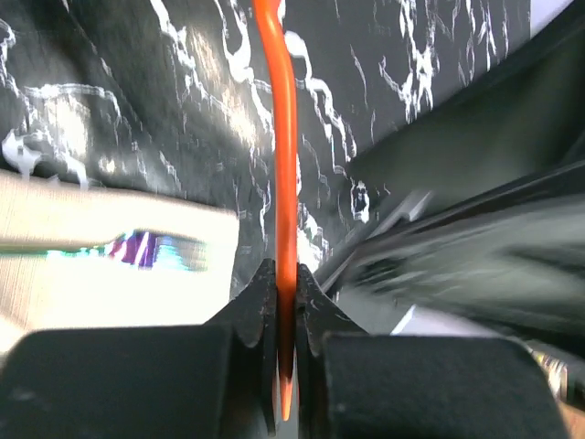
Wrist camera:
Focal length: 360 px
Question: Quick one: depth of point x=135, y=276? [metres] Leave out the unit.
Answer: 0.199

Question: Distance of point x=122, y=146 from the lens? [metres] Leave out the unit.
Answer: 0.197

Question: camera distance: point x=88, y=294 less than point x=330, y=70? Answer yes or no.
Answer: Yes.

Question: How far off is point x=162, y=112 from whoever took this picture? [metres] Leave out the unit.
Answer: 0.206

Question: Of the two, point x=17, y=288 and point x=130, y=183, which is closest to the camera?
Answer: point x=17, y=288

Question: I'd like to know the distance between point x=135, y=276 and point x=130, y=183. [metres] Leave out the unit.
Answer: 0.053

